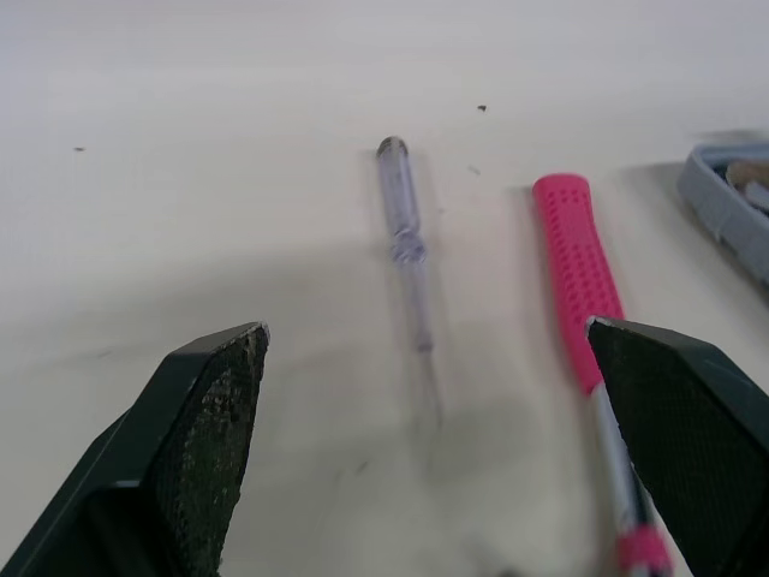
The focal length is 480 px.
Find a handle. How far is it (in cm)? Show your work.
Position in the image: (583, 285)
Edge pixels: (554, 289), (611, 274)
Apparent span = sqrt((611 - 554)^2 + (289 - 274)^2) = 59 px
Physical span ≈ 2.0 cm
Depth = focal length * physical span / apparent span = 480 * 2.0 / 59 = 16.3 cm
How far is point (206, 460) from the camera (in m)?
0.069
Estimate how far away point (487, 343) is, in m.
0.159
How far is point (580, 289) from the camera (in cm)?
15.9
